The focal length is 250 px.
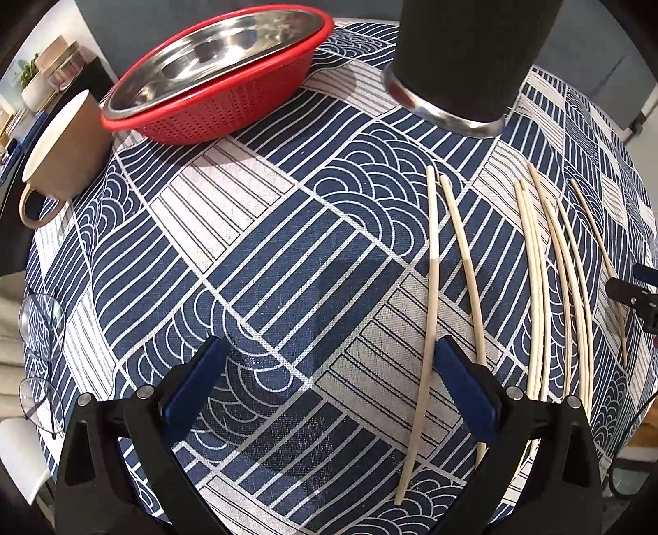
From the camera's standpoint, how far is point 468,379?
2.95 inches

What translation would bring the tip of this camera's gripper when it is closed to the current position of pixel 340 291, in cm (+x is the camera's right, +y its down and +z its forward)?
(0.6, -2.4, -0.9)

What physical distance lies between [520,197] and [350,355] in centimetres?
15.6

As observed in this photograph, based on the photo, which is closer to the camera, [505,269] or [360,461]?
[360,461]

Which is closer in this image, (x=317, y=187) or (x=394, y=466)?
(x=394, y=466)

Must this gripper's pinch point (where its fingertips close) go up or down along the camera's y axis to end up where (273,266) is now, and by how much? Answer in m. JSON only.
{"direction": "up", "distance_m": 0.036}

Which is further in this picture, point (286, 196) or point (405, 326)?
point (286, 196)

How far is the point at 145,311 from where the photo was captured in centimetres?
11.7

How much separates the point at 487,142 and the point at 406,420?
0.20 m

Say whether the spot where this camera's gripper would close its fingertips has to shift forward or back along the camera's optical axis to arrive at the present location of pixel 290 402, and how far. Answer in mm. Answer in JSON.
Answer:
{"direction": "back", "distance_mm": 24}

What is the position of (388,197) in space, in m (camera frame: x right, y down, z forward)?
(0.034, -0.040, 0.136)

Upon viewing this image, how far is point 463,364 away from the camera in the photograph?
8.3 cm

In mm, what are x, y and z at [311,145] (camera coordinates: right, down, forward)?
(-10, -77, 147)

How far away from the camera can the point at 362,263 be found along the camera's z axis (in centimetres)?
12.6

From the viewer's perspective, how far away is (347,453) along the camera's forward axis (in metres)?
0.10

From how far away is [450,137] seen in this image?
0.15 m

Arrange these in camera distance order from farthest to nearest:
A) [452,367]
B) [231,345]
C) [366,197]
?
[366,197]
[231,345]
[452,367]

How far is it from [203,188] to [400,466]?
7.66 inches

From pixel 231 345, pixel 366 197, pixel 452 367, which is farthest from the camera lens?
pixel 366 197

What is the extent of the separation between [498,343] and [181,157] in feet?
0.78

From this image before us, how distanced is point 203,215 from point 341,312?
0.317 ft

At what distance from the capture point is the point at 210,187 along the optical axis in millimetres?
140

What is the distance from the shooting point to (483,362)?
0.350 feet

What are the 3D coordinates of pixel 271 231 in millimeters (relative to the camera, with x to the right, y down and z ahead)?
(-30, -20, 131)

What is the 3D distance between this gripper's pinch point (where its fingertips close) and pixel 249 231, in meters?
0.07

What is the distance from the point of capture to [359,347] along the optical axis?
0.375 feet

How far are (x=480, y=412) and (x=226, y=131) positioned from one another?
0.19 m
